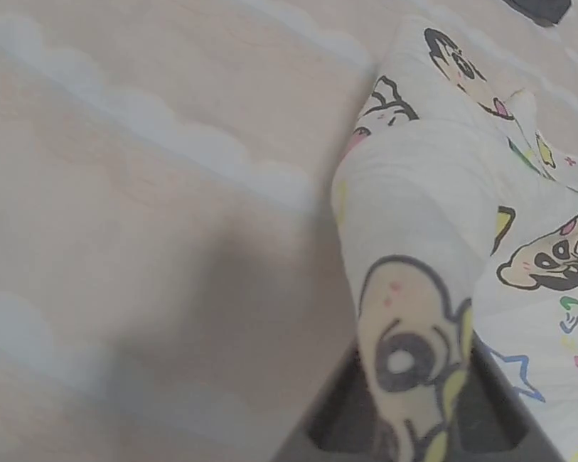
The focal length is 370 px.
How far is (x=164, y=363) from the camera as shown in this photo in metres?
0.111

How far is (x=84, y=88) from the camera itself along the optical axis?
12.1cm

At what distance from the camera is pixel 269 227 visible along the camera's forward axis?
130 mm

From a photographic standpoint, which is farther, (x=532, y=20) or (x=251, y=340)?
(x=532, y=20)

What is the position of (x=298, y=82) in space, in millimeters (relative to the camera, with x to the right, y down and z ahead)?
(2, -61, 147)

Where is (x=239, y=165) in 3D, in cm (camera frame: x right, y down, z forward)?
(-1.8, -2.2, 13.2)

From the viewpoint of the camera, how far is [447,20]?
0.191 metres

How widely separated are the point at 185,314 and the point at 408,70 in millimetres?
97

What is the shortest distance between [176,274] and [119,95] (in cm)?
6.3

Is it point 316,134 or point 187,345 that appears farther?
point 316,134

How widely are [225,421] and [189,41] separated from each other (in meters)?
0.131

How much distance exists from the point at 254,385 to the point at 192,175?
0.068m

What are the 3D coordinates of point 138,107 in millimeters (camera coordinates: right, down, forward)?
(-54, -39, 126)

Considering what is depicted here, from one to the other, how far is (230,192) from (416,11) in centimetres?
15.7

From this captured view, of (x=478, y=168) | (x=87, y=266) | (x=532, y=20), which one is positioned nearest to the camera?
(x=478, y=168)

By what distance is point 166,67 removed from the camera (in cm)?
13.2

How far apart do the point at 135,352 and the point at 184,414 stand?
2.1cm

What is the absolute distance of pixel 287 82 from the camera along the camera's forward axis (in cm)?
14.6

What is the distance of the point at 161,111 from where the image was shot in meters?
0.128

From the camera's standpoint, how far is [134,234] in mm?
117

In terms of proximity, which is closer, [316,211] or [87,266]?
[87,266]

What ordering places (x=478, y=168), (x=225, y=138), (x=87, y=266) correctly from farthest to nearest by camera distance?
(x=225, y=138) → (x=87, y=266) → (x=478, y=168)

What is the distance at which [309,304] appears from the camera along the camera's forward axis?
0.418 ft
